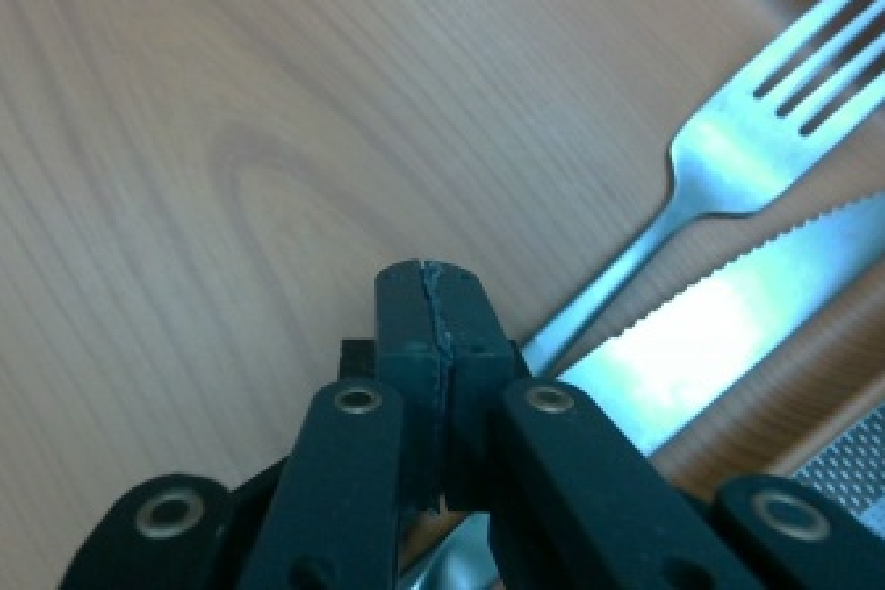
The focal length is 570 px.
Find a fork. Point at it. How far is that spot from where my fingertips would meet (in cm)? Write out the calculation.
Where the fingertips would meet: pixel (418, 306), depth: about 11.2 cm
Fork: pixel (783, 111), depth: about 11.8 cm
Forward = object depth - fingertip depth = 11.8 - 11.2 = 0.6 cm
Right of the fingertips: about 7.6 cm
Down from the fingertips: about -4.0 cm
Straight-line distance = sqrt(forward^2 + right^2 + down^2) = sqrt(0.6^2 + 7.6^2 + (-4.0)^2) = 8.6 cm
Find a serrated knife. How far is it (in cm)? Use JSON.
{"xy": [662, 370], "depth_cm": 10.6}
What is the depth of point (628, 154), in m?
0.121
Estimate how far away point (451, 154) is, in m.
0.124
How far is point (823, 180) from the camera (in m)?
0.117
